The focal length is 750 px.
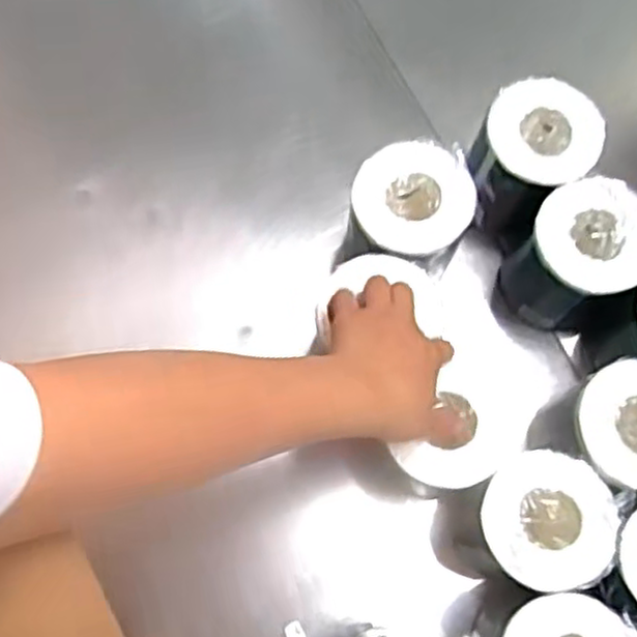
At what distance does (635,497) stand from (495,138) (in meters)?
0.290

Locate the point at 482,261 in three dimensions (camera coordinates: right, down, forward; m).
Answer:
(0.150, -0.052, 0.694)

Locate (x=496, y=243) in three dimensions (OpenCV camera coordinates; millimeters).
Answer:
(164, -69, 699)

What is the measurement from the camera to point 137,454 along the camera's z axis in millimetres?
299

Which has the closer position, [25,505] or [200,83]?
[25,505]

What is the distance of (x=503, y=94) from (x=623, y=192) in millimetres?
122

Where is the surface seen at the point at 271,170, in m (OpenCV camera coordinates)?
(-0.055, -0.172, 0.880)

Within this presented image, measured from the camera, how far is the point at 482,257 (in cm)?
69.5

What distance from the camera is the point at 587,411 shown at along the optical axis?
0.547 metres

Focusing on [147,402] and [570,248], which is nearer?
[147,402]

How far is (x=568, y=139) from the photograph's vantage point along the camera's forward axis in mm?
609

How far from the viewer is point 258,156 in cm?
88.4

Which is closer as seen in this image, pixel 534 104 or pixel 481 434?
pixel 481 434

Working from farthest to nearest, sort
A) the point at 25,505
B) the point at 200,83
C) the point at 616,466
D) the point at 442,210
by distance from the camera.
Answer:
the point at 200,83, the point at 442,210, the point at 616,466, the point at 25,505

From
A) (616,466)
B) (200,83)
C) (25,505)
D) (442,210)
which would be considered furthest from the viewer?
(200,83)

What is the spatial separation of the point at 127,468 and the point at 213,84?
2.359 feet

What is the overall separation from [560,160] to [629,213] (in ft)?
0.221

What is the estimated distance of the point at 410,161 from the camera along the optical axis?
1.950ft

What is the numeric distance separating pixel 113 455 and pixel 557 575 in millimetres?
349

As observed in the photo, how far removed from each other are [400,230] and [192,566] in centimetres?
32.7

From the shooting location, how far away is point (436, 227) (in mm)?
585

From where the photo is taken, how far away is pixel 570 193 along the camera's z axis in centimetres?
59.5

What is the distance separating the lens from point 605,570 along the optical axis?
0.511 metres
